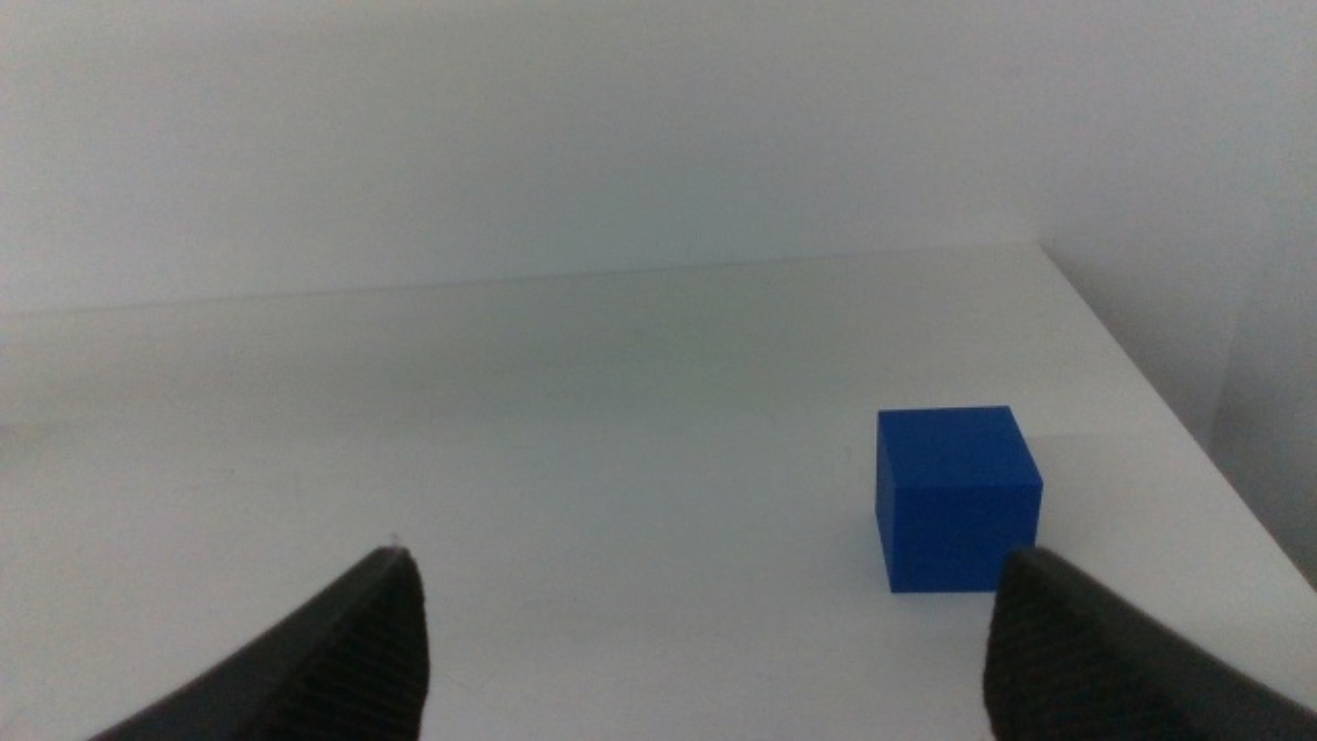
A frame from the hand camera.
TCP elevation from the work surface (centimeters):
16.3
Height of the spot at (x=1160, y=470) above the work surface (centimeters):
0.0
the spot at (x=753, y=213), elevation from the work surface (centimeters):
3.6
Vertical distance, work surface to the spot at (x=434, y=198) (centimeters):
6.3
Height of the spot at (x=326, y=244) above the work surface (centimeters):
3.6
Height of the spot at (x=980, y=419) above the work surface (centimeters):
5.2
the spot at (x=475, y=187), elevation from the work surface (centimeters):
6.8
